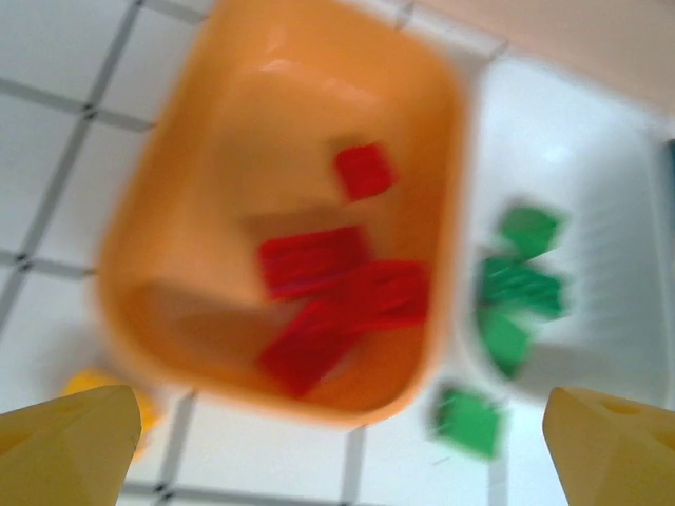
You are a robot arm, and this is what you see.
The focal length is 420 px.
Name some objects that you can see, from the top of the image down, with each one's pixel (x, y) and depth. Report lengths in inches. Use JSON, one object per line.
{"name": "white plastic bin", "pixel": [545, 136], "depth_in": 13.8}
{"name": "orange plastic bin", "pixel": [239, 155], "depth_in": 10.8}
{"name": "red block", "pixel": [365, 171], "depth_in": 11.0}
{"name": "green block", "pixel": [532, 231], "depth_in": 11.9}
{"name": "red block", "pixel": [300, 265], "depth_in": 9.4}
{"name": "green block", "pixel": [503, 279], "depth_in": 11.3}
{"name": "red block", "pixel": [378, 294], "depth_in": 8.4}
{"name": "green block", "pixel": [506, 342], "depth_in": 10.1}
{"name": "red block", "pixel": [312, 345], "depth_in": 9.0}
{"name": "green block", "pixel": [467, 420], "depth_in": 10.0}

